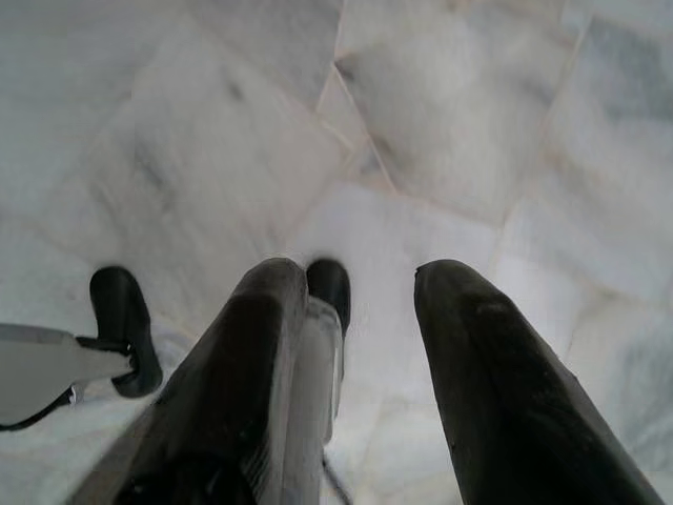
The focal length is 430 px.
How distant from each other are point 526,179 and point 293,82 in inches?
14.58

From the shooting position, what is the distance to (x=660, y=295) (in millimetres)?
642

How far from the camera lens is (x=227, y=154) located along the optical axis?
0.62 m

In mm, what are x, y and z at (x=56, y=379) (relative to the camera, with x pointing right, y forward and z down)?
(-270, 408, 130)

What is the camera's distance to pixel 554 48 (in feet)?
2.03

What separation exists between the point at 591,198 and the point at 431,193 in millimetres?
242

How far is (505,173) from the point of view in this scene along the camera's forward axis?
62.7 centimetres

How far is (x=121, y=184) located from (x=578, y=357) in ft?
2.42

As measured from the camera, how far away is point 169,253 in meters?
0.63

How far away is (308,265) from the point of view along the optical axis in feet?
2.07

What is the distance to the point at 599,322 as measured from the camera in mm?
643

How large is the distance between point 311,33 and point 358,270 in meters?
0.35

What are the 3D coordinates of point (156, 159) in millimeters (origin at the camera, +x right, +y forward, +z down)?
(-263, 620, -125)

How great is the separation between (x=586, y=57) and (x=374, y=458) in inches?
26.69

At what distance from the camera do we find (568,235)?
0.64 m

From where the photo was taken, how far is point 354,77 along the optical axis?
2.014 ft

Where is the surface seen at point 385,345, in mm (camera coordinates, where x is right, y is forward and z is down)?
(75, 637, 151)

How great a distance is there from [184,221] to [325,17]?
359 millimetres
